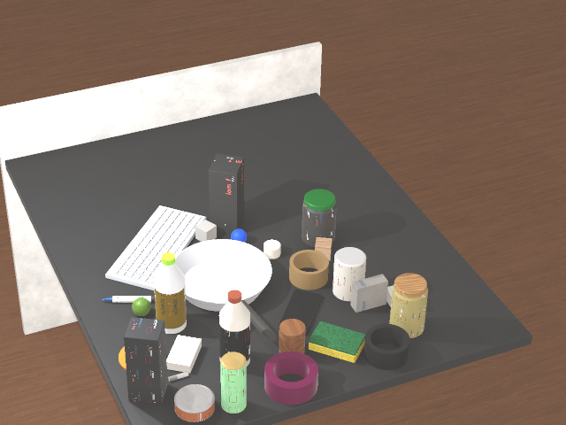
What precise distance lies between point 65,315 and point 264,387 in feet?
4.080

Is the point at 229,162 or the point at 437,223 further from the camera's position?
the point at 437,223

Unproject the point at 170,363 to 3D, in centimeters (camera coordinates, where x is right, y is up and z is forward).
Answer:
(-24.6, -32.9, 278.6)

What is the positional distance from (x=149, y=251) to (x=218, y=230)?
19.2 centimetres

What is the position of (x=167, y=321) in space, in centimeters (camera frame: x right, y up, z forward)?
(-25.9, -24.5, 287.1)

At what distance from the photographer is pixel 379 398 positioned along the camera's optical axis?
3617 millimetres

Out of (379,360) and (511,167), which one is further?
(511,167)

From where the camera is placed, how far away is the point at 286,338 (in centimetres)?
279.9

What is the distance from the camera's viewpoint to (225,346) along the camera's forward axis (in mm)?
2769

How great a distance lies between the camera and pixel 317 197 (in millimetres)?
3108

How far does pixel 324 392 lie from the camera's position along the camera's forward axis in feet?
9.021

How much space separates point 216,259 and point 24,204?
22.07 inches

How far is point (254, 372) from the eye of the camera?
2797mm

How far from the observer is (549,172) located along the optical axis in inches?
178.97

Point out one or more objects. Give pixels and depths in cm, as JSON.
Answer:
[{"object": "pan", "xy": [225, 274], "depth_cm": 306.2}, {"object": "marker", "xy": [127, 298], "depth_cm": 296.8}]

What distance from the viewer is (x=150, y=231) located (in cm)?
317.1

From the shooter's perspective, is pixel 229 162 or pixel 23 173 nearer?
pixel 229 162

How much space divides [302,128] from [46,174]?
2.380 ft
